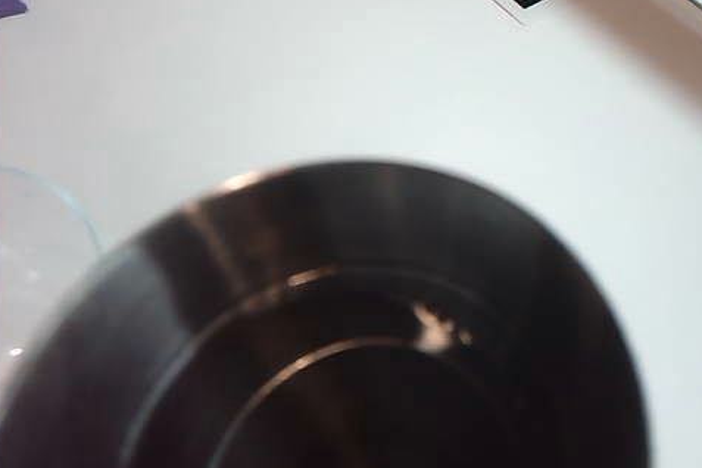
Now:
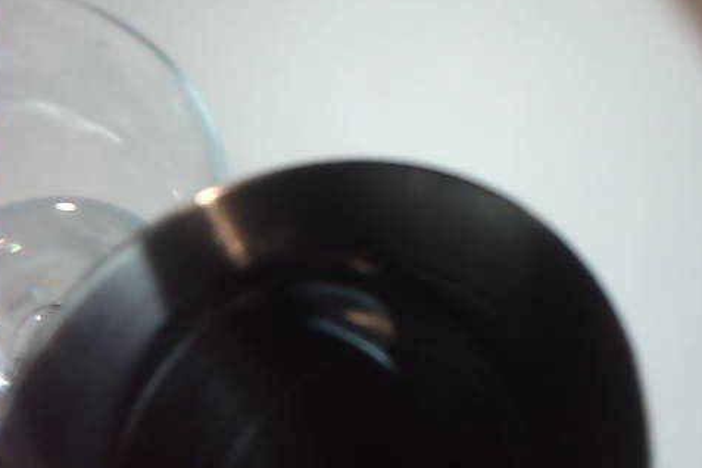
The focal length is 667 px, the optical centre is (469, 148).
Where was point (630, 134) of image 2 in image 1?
[611, 188]
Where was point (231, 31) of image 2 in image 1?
[219, 181]
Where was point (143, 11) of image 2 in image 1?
[140, 181]
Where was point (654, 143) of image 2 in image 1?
[637, 191]
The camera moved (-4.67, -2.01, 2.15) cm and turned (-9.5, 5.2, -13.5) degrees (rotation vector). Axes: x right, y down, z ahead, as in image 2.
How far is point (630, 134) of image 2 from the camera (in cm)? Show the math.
In image 1: (611, 188)
Lens distortion: small
Without the rotation = (611, 188) rotated by (9.5, -5.2, 13.5) degrees = (549, 103)
Shift in x = 549 - 630 = -81 px
Pixels from centre = 549 - 469 = 80 px
Depth = (focal length × move right - pixels from centre × move ahead) / shift = (667 × (-4.67) - 80 × 2.15) / (-81) = (-3114.89 - 172) / (-81) = -3286.89 / (-81) = 40.6 cm
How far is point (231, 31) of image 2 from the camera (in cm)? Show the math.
In image 1: (219, 181)
Lens distortion: small
Without the rotation = (219, 181) rotated by (9.5, -5.2, 13.5) degrees = (156, 0)
Shift in x = 156 - 231 = -75 px
Pixels from centre = 156 - 469 = -313 px
Depth = (focal length × move right - pixels from centre × move ahead) / shift = (667 × (-4.67) - (-313) × 2.15) / (-75) = (-3114.89 - (-672.95)) / (-75) = -2441.94 / (-75) = 32.6 cm
